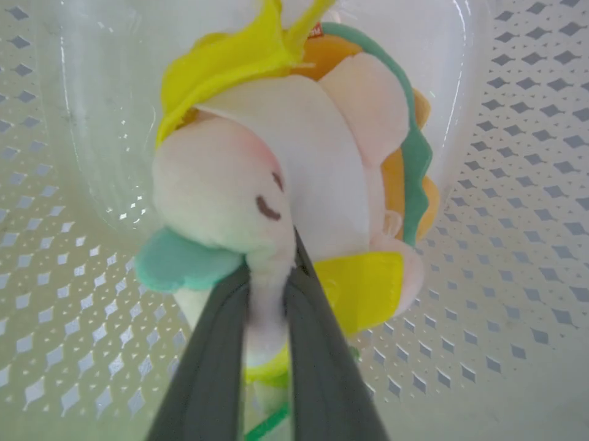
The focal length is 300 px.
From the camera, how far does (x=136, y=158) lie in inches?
6.51

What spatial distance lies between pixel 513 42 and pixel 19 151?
0.815 feet

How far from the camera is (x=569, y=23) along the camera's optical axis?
5.27 inches

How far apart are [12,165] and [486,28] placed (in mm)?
248

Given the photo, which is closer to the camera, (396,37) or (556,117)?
(556,117)

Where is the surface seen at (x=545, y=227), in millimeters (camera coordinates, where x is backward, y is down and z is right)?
(-141, 3, 114)

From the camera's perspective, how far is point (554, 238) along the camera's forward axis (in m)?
0.137

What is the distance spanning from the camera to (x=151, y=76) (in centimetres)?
15.4

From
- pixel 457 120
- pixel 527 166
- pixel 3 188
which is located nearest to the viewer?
pixel 3 188

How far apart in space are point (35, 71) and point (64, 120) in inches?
0.94

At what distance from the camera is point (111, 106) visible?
155 millimetres

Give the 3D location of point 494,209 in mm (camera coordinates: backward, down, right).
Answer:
(-164, -5, 105)

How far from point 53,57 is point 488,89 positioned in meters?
0.222

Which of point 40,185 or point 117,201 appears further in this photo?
point 117,201

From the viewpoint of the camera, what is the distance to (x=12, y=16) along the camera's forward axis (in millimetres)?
125

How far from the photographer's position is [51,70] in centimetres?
14.0

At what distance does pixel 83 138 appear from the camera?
0.155 m

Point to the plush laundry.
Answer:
(277,154)
